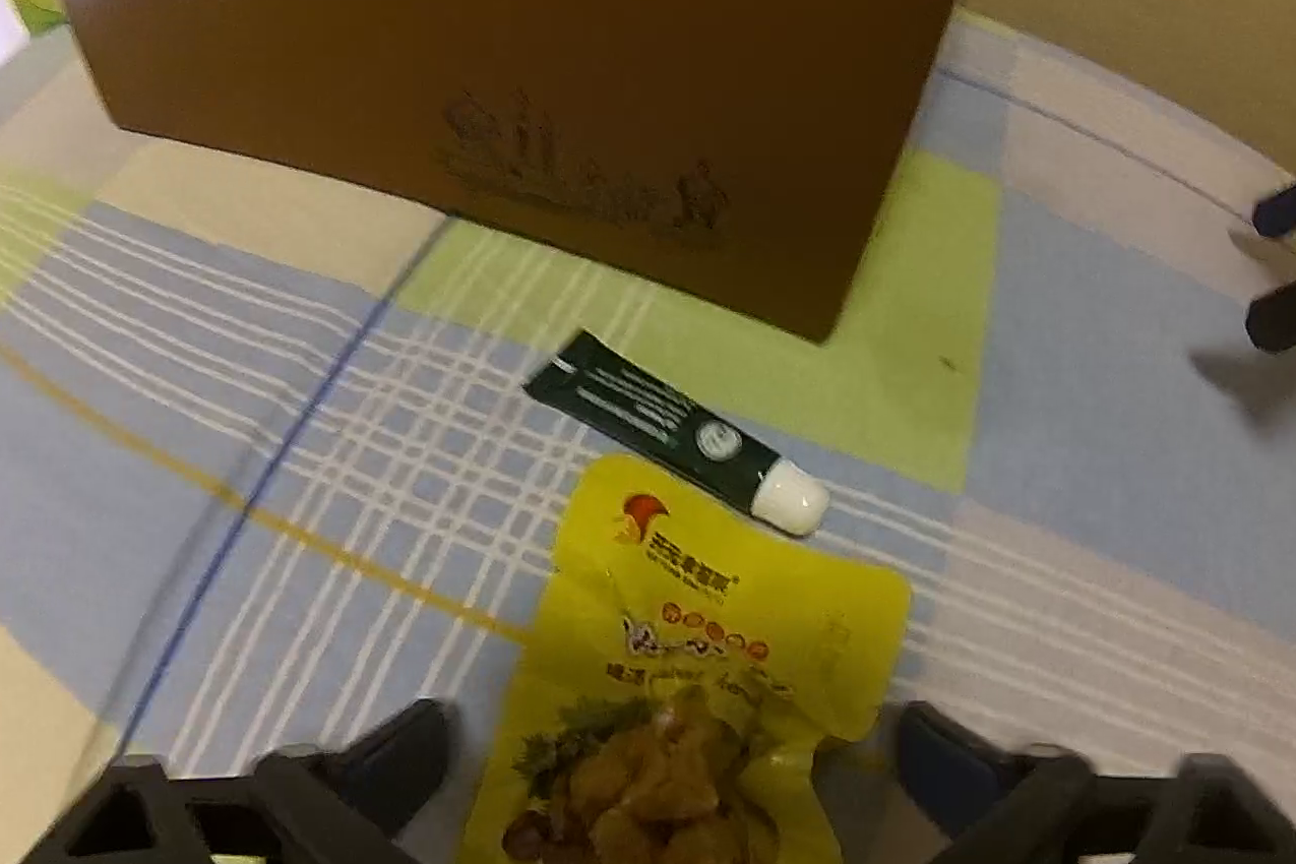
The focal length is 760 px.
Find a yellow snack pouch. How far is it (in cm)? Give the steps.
Position in the image: (691, 657)
Opposite edges: (516, 672), (811, 765)
Apparent size = sqrt((811 - 516)**2 + (765 - 672)**2) = 309 px
Real size ~ 6.4 cm
Depth = focal length * real size / apparent size = 760 * 6.4 / 309 = 15.7 cm
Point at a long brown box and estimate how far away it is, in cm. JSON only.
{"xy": [680, 91], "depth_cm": 15.3}
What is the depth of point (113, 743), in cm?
14.7
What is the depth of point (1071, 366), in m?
0.212
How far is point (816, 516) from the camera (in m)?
0.174
